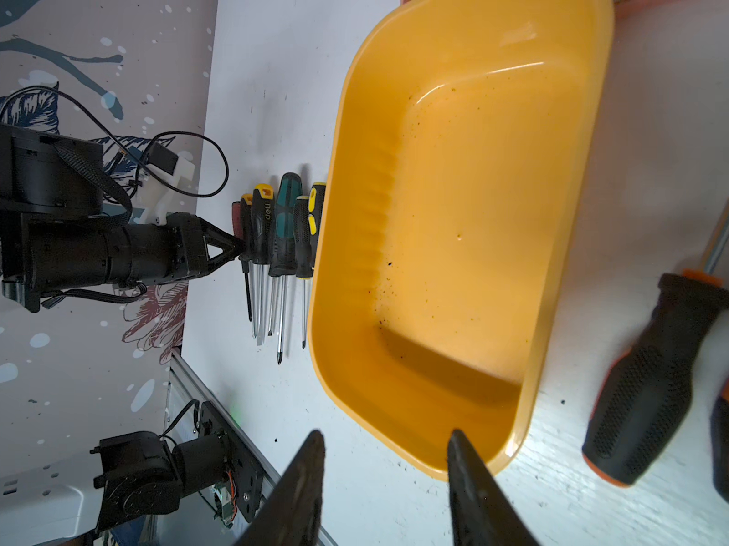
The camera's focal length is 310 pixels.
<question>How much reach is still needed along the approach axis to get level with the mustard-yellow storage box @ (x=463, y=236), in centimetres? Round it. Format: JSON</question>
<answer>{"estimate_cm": 15}</answer>
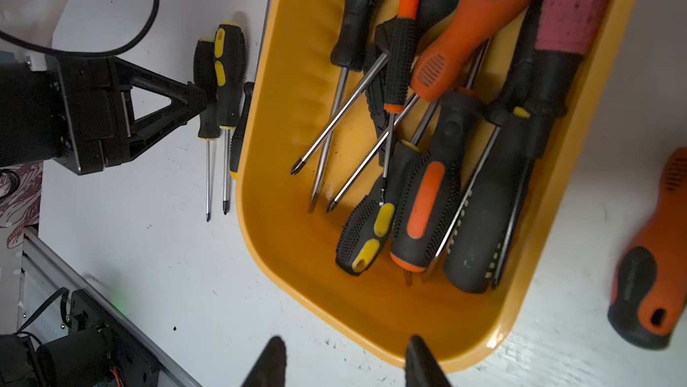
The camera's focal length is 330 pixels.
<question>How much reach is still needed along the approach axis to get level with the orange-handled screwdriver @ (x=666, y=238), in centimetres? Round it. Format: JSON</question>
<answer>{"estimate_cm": 5}</answer>
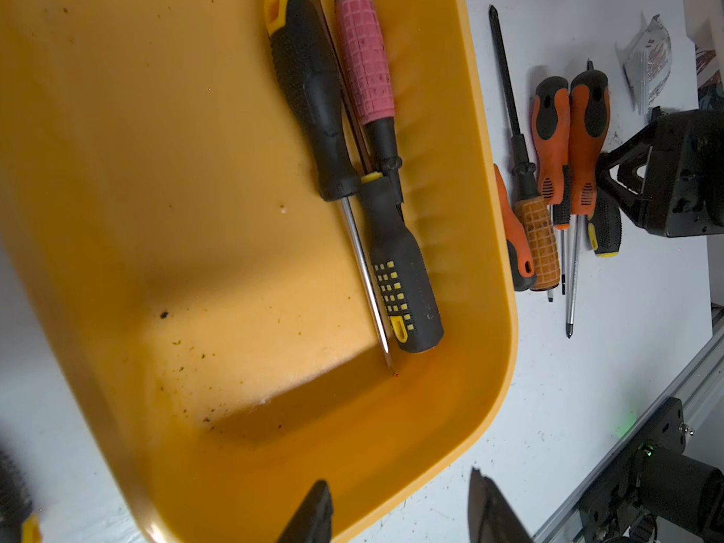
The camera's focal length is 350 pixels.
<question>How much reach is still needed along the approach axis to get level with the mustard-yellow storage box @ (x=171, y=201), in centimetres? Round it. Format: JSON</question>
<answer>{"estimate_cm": 9}</answer>
